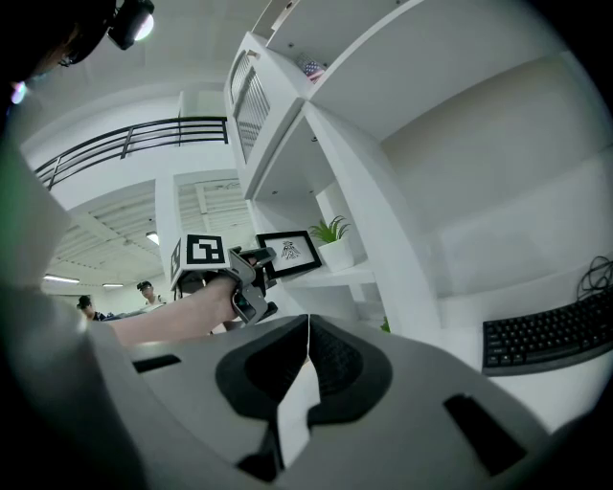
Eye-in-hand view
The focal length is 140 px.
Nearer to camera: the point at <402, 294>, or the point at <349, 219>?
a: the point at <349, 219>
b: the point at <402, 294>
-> b: the point at <402, 294>
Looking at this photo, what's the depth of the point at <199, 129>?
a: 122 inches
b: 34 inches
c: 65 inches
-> c: 65 inches
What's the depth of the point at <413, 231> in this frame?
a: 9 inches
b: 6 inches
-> a: 9 inches
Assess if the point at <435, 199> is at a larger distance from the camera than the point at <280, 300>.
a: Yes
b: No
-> b: No
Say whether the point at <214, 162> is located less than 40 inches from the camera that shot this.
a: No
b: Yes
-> a: No
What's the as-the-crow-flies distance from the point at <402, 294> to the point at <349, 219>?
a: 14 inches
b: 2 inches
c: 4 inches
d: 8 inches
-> a: 14 inches
